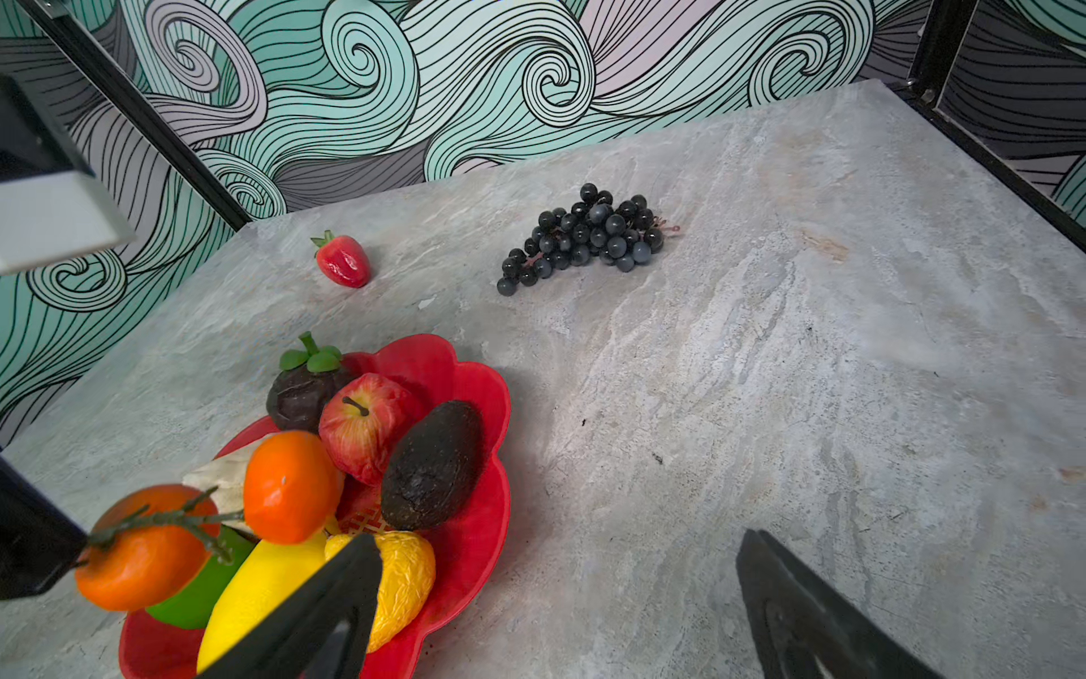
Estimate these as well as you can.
Compare the depth of the fruit bowl and the strawberry. Which is farther? The strawberry.
Can the hand, opened 0.1 meters, get around the strawberry? Yes.
How long would a straight line from the strawberry at pixel (341, 256) to the fruit bowl at pixel (160, 649) be (meters)? 0.381 meters.
